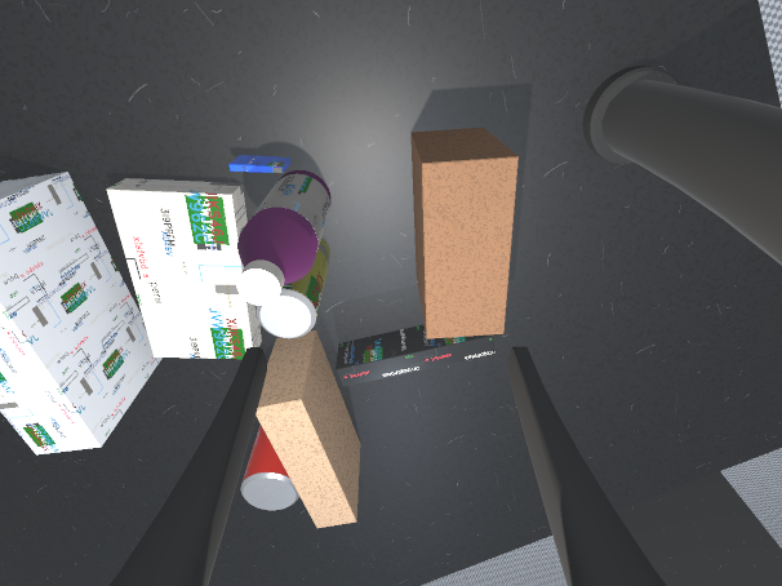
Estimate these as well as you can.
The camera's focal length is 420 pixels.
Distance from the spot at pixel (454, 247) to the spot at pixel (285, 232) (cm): 14 centimeters
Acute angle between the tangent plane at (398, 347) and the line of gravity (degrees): 0°
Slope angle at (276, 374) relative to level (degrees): 90°
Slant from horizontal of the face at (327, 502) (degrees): 0°
